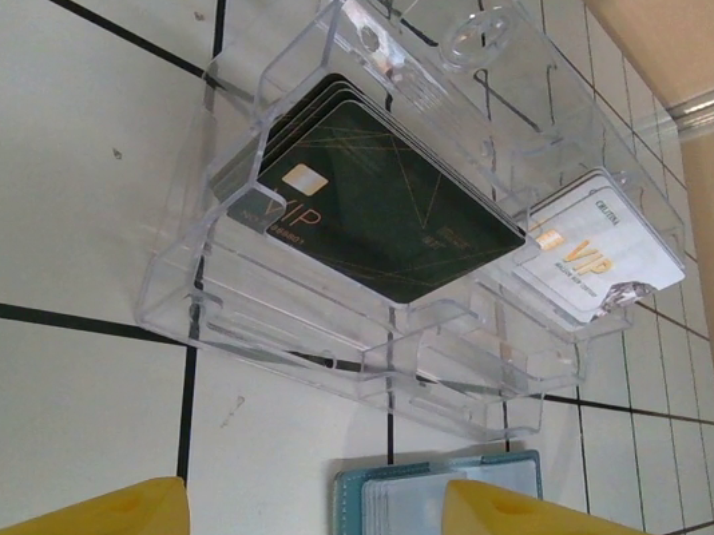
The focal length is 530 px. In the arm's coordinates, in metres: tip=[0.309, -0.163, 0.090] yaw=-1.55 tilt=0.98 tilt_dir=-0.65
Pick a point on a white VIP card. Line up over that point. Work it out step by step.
White VIP card: at (601, 261)
Spot straight below the gripper: (121, 481)
Gap right in the picture ≈ 0.158 m
Gap up in the picture ≈ 0.083 m
Picture right, in the arm's axes = (cos(yaw), sin(yaw)) = (cos(-1.55), sin(-1.55)) = (0.021, -1.000)
Picture up, in the arm's axes = (-sin(yaw), cos(yaw)) = (1.000, 0.021)
Move = gap right × picture right + gap up × picture up = 0.158 × (0.021, -1.000) + 0.083 × (1.000, 0.021) = (0.086, -0.156) m
New position = tip + move = (0.309, -0.163) + (0.086, -0.156) = (0.395, -0.319) m
Length of the move = √(0.086² + (-0.156)²) = 0.178 m
Already lined up (within 0.02 m)? 0.178 ≥ 0.02, so no
